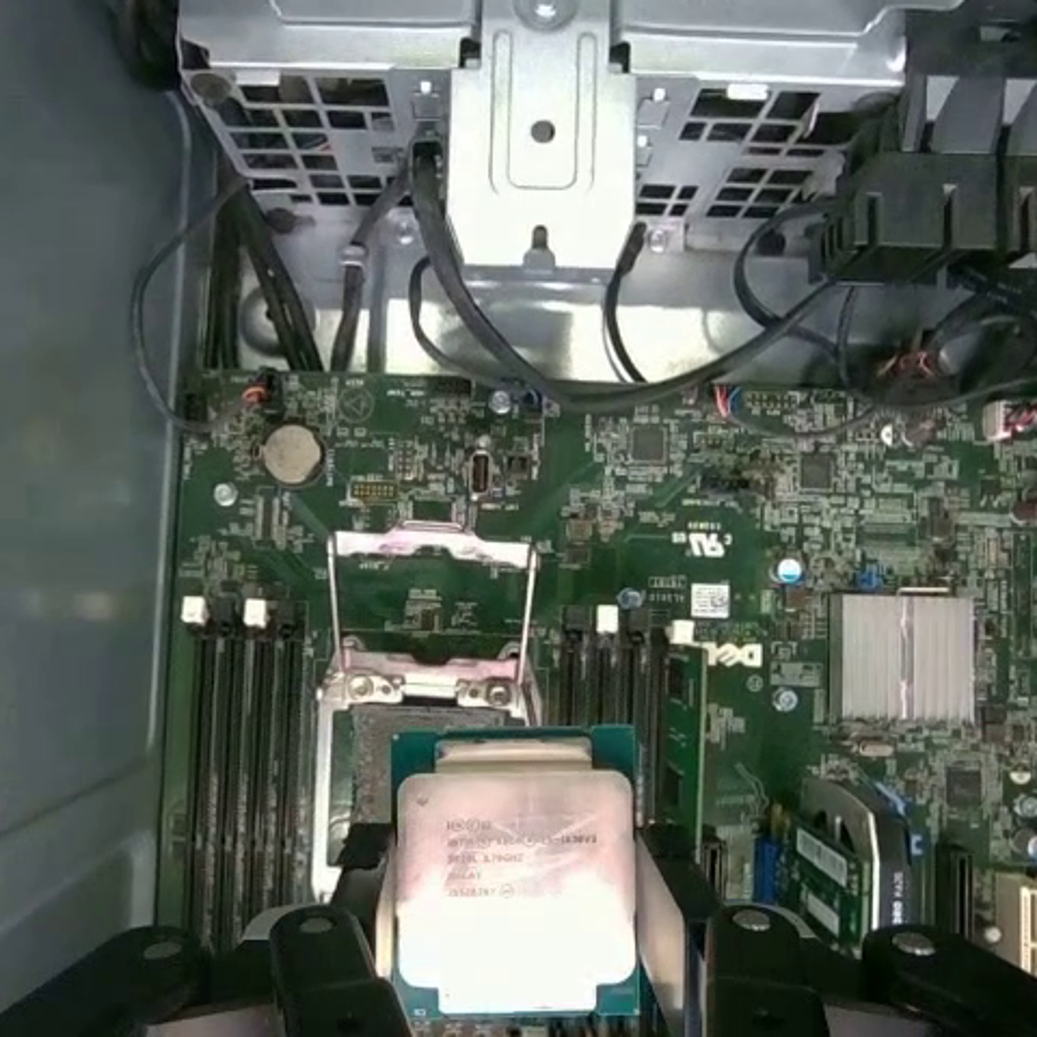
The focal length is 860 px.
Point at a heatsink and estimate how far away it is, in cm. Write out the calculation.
Position in the image: (899, 647)
Edge pixels: (833, 656), (973, 660)
Span in pixels = sqrt((973 - 833)^2 + (660 - 656)^2) = 140 px
True span ≈ 4.5 cm
Distance from the camera = focal length * true span / span in pixels = 860 * 4.5 / 140 = 27.6 cm
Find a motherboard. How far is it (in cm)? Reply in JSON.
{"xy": [809, 614], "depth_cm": 29.2}
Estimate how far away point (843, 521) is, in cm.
29.4
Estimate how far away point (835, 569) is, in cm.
29.3
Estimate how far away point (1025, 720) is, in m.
0.288
